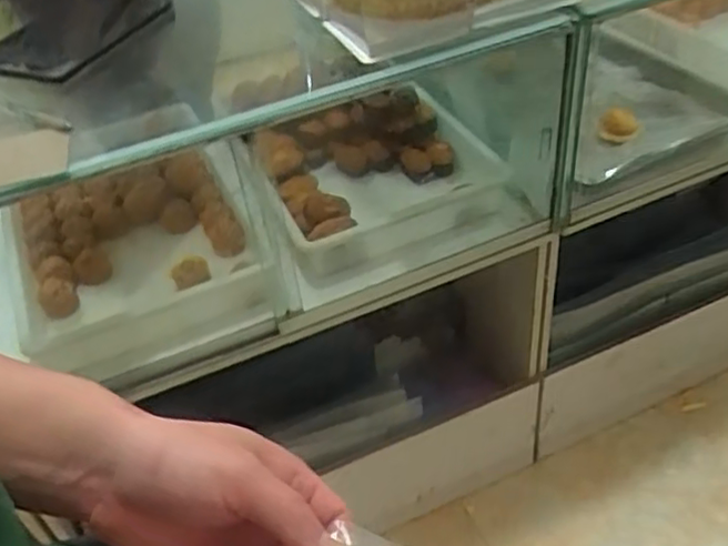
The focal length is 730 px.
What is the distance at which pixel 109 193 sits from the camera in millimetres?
1388

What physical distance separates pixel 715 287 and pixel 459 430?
0.623 metres

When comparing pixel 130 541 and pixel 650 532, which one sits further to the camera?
pixel 650 532

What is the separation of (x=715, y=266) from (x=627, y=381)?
302mm

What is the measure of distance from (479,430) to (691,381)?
0.563m

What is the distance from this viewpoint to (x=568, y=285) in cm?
153.3

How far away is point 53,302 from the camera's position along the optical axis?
114.6 centimetres

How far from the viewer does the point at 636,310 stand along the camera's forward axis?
1506 mm

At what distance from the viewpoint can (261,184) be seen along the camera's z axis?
1154 mm

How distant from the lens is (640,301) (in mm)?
1515

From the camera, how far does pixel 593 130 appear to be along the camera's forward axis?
1.348 metres

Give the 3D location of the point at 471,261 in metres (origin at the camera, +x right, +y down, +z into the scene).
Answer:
(0.168, -0.018, 1.152)

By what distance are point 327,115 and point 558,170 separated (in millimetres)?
491

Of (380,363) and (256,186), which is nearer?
(256,186)

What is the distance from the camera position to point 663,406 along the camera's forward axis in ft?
5.562

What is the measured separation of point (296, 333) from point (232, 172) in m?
0.291

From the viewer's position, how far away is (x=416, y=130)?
1341 millimetres

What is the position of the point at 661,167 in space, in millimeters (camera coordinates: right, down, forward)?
(506, -180, 1251)

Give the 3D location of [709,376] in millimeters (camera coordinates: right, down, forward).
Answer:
(804, 242, 1703)

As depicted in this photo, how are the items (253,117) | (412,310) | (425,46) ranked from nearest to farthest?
1. (253,117)
2. (425,46)
3. (412,310)

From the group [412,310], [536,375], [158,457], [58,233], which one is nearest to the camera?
[158,457]

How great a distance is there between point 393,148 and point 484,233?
0.284 metres

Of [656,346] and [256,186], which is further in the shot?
[656,346]
